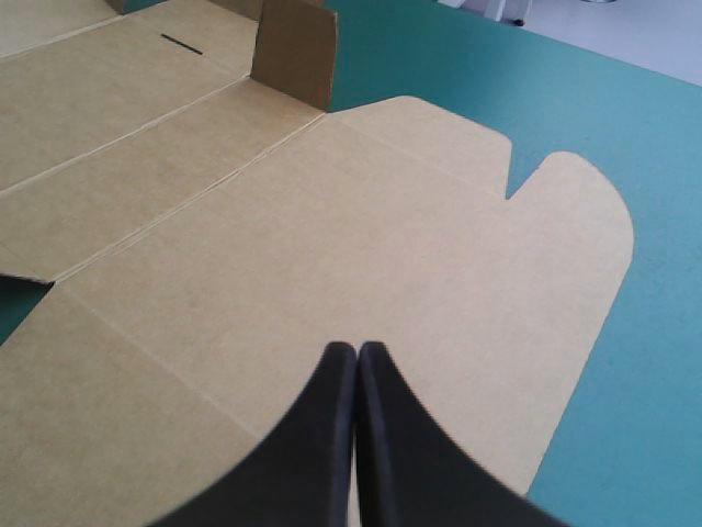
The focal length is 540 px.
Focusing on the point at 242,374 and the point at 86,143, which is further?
the point at 86,143

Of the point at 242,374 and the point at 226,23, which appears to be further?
the point at 226,23

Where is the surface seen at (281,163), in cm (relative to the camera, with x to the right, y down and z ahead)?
(-5.4, -5.9, 42.6)

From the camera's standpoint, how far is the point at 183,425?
10.55 inches

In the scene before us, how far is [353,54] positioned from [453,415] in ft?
1.330

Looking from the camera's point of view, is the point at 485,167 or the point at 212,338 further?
the point at 485,167

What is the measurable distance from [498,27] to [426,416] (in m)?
0.675

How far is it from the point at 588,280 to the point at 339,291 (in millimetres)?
180

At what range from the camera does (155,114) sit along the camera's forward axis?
0.445m

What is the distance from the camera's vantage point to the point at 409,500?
6.4 cm

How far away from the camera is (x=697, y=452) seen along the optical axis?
0.979ft

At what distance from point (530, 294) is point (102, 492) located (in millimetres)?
272

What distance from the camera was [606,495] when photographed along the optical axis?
27.4 centimetres

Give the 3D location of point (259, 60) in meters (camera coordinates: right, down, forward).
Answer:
(-0.083, -0.162, 0.500)

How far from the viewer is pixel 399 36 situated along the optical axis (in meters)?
0.616

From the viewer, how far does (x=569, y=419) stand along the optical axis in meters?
0.302

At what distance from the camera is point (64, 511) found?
0.767ft

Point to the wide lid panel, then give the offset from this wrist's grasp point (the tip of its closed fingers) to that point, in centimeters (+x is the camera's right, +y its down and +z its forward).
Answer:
(361,242), offset (0.7, -2.9, 25.4)
